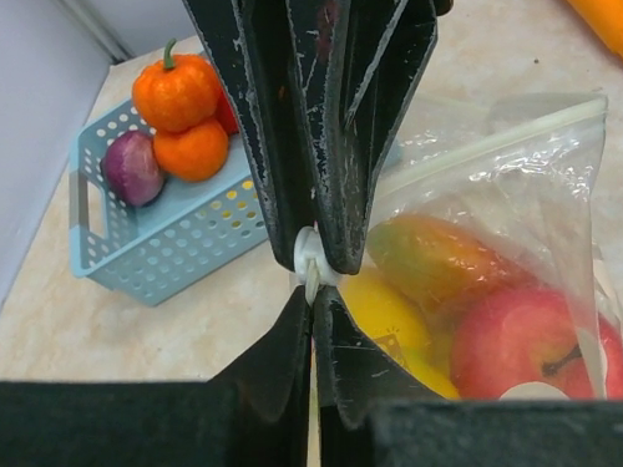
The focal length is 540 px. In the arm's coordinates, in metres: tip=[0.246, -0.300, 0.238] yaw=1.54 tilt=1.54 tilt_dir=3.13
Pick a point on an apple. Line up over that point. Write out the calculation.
Apple: pixel (515, 349)
Spot straight below the gripper: (316, 297)
Gap right in the image: about 0.037 m
Gap up in the image: about 0.020 m (as if seen from straight overhead; perspective puts the point's pixel below the landing spot)
Image right, in the arm's axes = (cos(yaw), sin(yaw)) = (cos(1.54), sin(1.54)) = (0.031, 1.000)
Image up, in the arm's axes = (-sin(yaw), cos(yaw)) = (-1.000, 0.031)
Move = gap right * image right + gap up * image up = 0.037 * (0.031, 1.000) + 0.020 * (-1.000, 0.031) = (-0.019, 0.038) m
Goal = tip + move = (0.246, -0.300) + (-0.019, 0.038) = (0.227, -0.262) m
Distance to move = sqrt((-0.019)^2 + 0.038^2) = 0.042 m
Lined up already (within 0.02 m)? 0.042 >= 0.02, so no
